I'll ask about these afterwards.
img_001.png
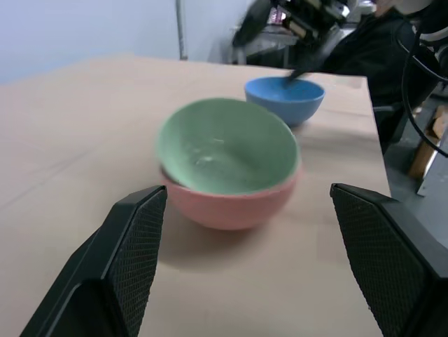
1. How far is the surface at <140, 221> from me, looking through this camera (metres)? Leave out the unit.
0.075
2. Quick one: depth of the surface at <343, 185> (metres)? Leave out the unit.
0.098
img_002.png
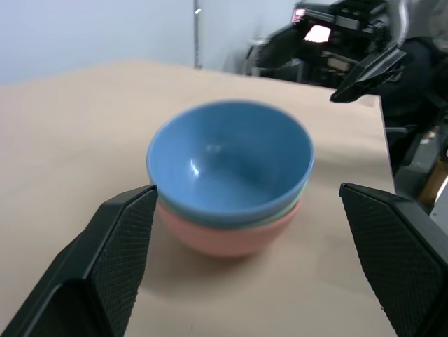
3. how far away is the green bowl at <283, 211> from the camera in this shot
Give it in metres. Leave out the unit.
0.200
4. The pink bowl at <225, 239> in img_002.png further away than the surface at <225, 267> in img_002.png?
No
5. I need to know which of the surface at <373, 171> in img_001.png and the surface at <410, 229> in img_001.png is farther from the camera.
surface at <373, 171> in img_001.png
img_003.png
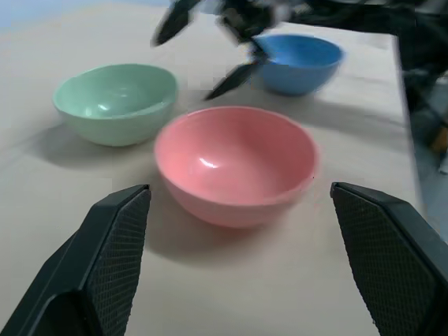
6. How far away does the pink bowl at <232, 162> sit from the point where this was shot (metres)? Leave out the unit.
0.298
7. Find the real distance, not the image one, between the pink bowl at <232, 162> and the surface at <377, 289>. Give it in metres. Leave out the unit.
0.227
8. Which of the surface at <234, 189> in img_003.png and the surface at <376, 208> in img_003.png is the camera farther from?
surface at <234, 189> in img_003.png
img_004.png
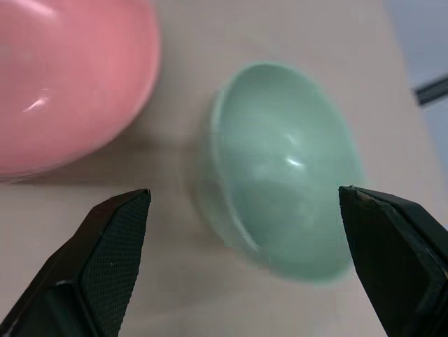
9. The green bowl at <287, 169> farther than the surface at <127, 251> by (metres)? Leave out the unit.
0.144
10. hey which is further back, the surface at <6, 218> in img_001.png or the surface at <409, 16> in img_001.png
surface at <409, 16> in img_001.png
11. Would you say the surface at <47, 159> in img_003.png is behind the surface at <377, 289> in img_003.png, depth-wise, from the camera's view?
Yes
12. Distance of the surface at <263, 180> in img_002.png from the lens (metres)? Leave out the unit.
0.275
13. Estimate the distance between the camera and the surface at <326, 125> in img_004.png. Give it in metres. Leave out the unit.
0.226
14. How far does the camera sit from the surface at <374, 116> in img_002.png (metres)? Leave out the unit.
0.577
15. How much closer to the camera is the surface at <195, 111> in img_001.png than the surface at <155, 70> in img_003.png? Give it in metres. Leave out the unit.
0.092
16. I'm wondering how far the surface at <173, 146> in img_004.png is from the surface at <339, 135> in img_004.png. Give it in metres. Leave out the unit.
0.138
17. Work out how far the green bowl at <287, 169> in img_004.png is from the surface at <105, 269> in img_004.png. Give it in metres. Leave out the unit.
0.179
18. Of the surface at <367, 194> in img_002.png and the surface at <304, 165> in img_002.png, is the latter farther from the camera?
Yes
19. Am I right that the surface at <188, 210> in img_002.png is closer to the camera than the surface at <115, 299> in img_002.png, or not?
No
